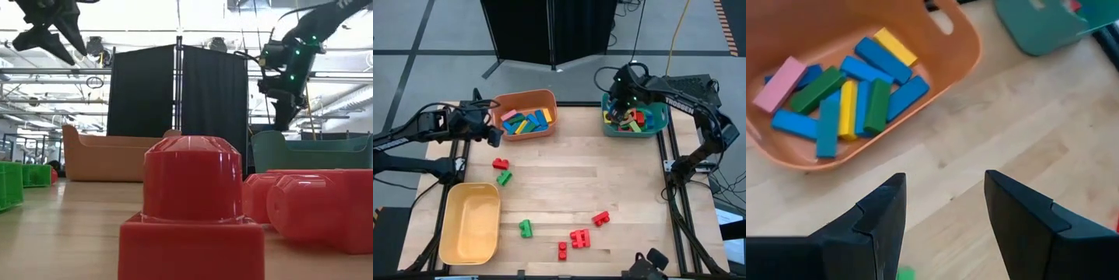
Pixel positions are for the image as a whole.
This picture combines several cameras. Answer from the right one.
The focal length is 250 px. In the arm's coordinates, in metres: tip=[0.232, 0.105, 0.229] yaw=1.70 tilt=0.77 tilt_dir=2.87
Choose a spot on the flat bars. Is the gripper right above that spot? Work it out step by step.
Flat bars: at (850, 97)
Where the gripper would land: (860, 217)
Offset right in the picture ≈ -0.029 m
Offset up in the picture ≈ 0.147 m
Picture right, in the arm's axes = (cos(yaw), sin(yaw)) = (cos(1.70), sin(1.70)) = (-0.129, 0.992)
Picture up, in the arm's axes = (-sin(yaw), cos(yaw)) = (-0.992, -0.129)
Move = offset right × picture right + offset up × picture up = -0.029 × (-0.129, 0.992) + 0.147 × (-0.992, -0.129) = (-0.142, -0.048) m
Target = tip + move = (0.232, 0.105) + (-0.142, -0.048) = (0.090, 0.057) m
Length of the move = √((-0.142)² + (-0.048)²) = 0.150 m
Lined up (within 0.02 m)? 0.150 ≥ 0.02, so no
